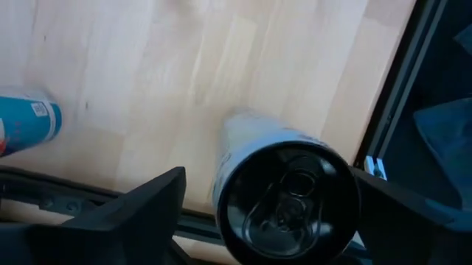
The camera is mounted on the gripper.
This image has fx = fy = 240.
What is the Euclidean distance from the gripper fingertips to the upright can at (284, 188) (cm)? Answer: 2.1 cm from the fingertips.
